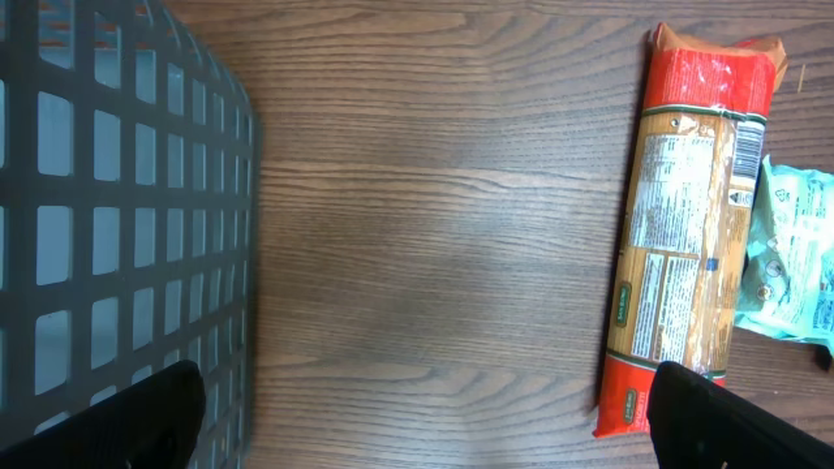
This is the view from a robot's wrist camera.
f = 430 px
Operator: In gripper coordinates, how is the grey basket at (132, 134) offset from the fingertips? Reply in plain English.
Robot: About 13.1 cm left, 2.9 cm up and 12.2 cm forward.
Operator: lateral delta fingertips to the white barcode label at (751, 129)
Reply in plain English.
Robot: 23.0 cm right or so.
Operator: The white barcode label at (751, 129): still ahead of the fingertips after they advance 10 cm in the direction they face? True or false?
Robot: True.
Operator: How far do you have to raise or lower the gripper, in its own frame, to point straight at the white barcode label at (751, 129)? Reply in plain English.
Robot: Approximately 1.1 cm up.
